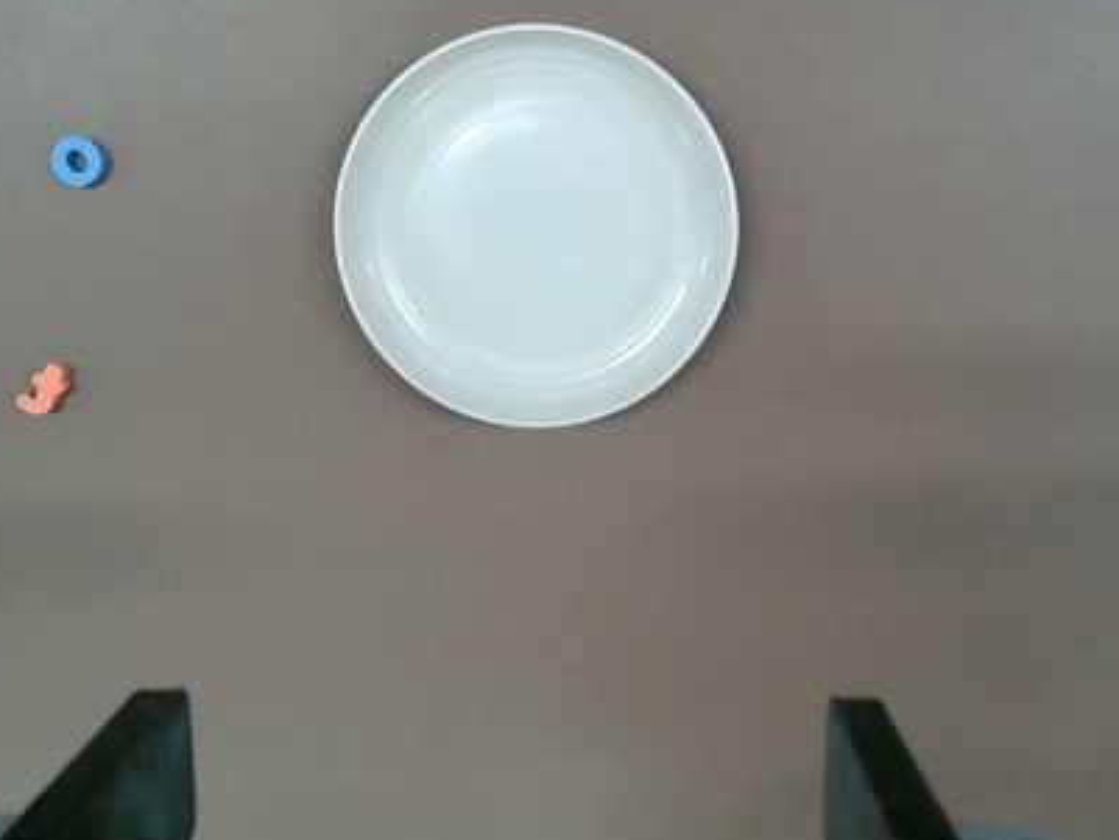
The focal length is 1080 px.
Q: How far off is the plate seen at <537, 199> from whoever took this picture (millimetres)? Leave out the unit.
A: 547
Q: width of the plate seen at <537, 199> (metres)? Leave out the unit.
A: 0.198
